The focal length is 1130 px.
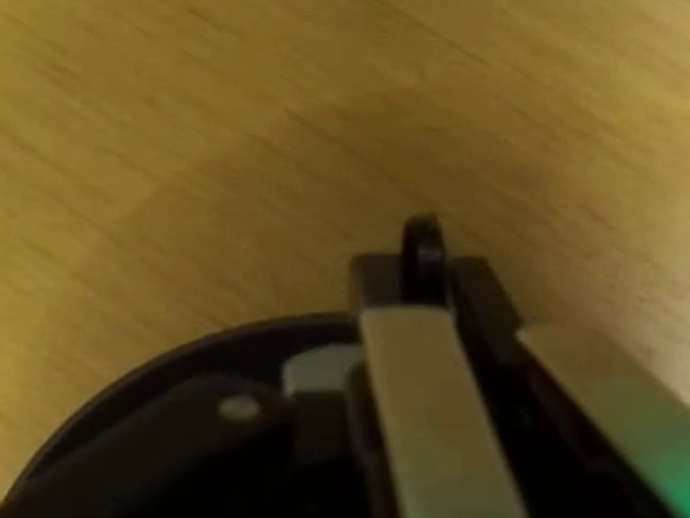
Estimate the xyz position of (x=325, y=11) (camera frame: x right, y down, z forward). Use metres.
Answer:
(-0.005, -0.061, 0.277)

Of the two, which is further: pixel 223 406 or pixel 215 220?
pixel 215 220

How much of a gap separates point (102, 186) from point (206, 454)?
0.613 ft

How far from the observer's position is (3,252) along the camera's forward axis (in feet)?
0.963

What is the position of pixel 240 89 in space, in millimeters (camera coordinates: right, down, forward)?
(-26, -43, 281)

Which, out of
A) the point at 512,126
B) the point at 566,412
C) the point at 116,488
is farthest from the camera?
the point at 512,126

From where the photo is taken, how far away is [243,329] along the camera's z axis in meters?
0.286

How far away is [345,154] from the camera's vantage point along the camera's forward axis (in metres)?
0.281

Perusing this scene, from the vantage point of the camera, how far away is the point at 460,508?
9.8 centimetres

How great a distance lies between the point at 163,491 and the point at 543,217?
0.188 meters

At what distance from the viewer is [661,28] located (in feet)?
0.885

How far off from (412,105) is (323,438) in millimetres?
168

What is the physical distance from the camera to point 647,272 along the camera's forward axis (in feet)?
0.913

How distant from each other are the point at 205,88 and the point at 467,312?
0.139m

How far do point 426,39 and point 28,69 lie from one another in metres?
0.103

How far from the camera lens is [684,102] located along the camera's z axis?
272 mm

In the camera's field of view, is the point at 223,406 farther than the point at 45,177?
No

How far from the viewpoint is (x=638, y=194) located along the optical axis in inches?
10.86

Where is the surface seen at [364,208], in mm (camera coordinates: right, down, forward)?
(5, -13, 283)

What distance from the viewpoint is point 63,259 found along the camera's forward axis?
292 millimetres

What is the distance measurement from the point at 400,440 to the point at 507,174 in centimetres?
17.7

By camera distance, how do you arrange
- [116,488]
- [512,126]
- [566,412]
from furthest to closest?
1. [512,126]
2. [566,412]
3. [116,488]
